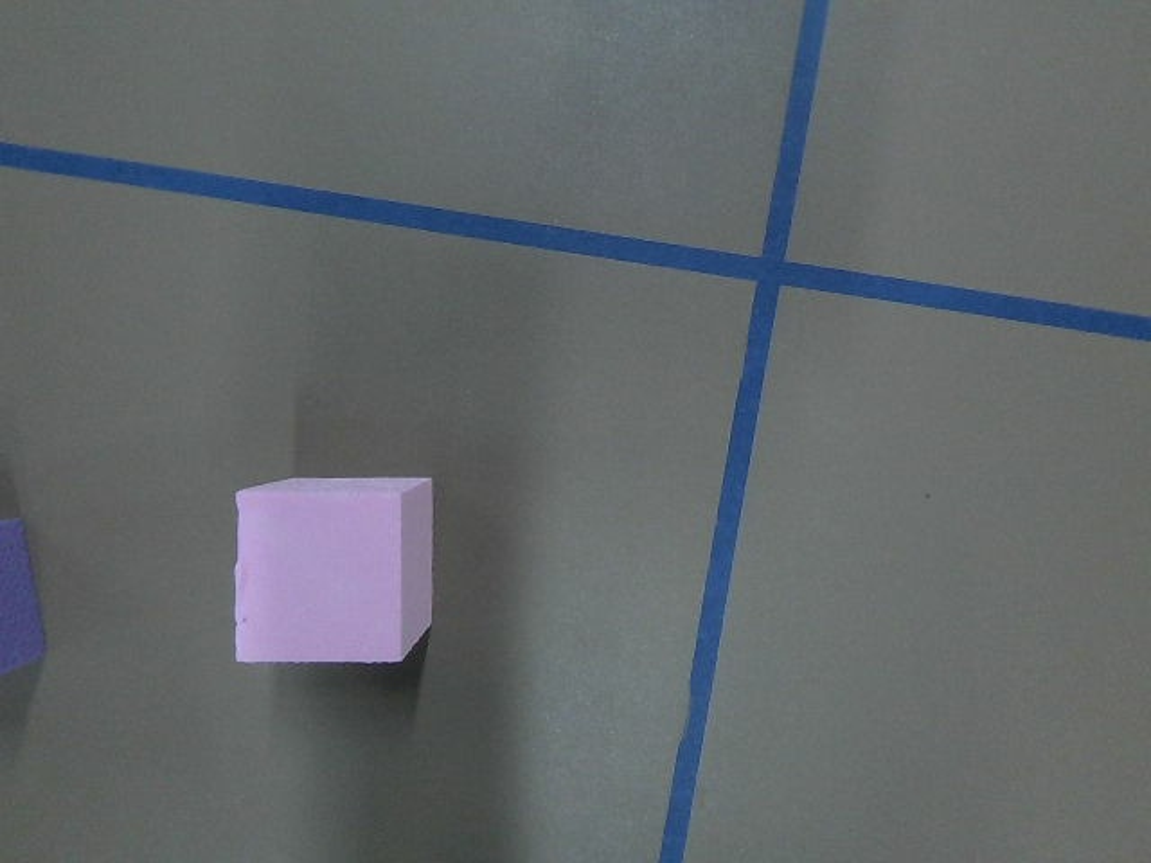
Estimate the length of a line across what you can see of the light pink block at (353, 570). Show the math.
True span ≈ 7.7 cm
Edges: (236, 570), (432, 570)
Apparent span = 432 − 236 = 196 px
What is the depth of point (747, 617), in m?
0.361
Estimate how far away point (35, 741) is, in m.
0.369
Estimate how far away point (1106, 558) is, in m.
0.358
